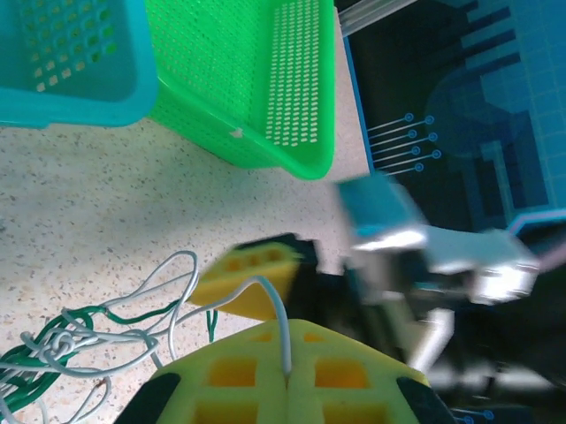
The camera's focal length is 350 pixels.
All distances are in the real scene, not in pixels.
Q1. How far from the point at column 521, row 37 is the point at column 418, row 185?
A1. 31.5 cm

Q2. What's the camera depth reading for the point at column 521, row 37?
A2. 61.1 cm

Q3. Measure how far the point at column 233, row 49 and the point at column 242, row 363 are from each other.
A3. 43.1 cm

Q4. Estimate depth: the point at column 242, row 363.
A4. 7.1 cm

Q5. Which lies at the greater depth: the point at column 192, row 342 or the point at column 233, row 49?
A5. The point at column 233, row 49

